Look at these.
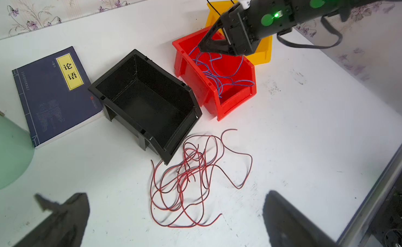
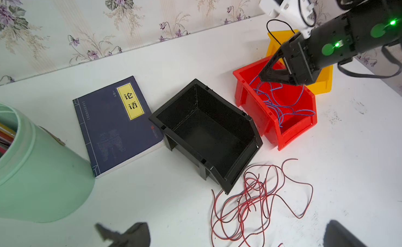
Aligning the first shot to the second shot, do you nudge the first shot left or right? Right
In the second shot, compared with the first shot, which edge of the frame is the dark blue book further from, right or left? Left
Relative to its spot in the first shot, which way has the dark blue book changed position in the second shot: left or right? Right
